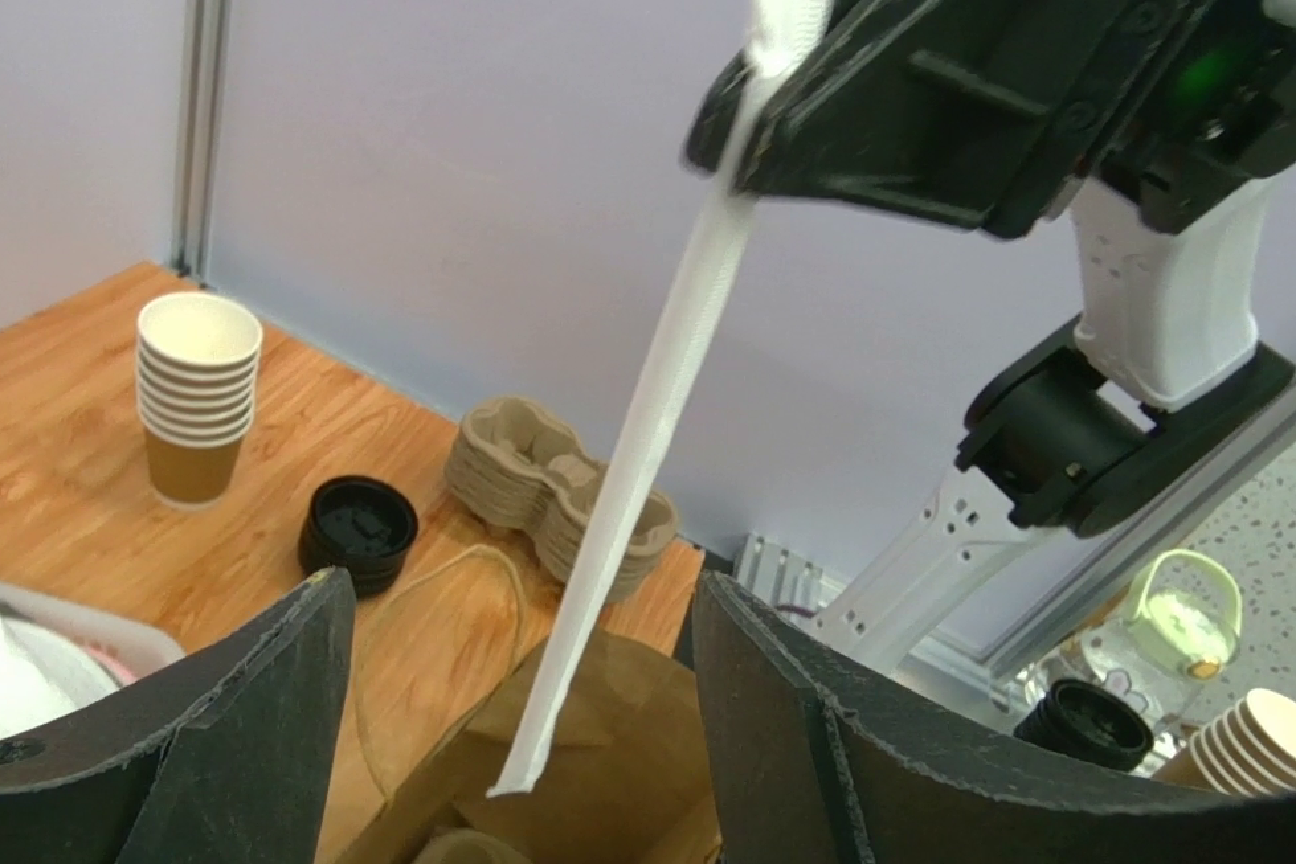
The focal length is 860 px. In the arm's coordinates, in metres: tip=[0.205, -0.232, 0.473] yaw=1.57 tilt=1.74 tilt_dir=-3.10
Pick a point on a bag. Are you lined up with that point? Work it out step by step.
Bag: pixel (617, 831)
Where the gripper would land, going straight down: below the picture
Offset right in the picture ≈ 0.151 m
Offset up in the picture ≈ 0.146 m
Picture right, in the arm's axes = (cos(yaw), sin(yaw)) = (cos(1.57), sin(1.57)) = (0.001, 1.000)
Picture up, in the arm's axes = (-sin(yaw), cos(yaw)) = (-1.000, 0.001)
Move = offset right · picture right + offset up · picture up = 0.151 · (0.001, 1.000) + 0.146 · (-1.000, 0.001) = (-0.146, 0.151) m
Target = tip + move = (0.205, -0.232) + (-0.146, 0.151) = (0.059, -0.081) m
Length of the move = √((-0.146)² + 0.151²) = 0.210 m
Lined up (within 0.02 m)? 0.210 ≥ 0.02, so no
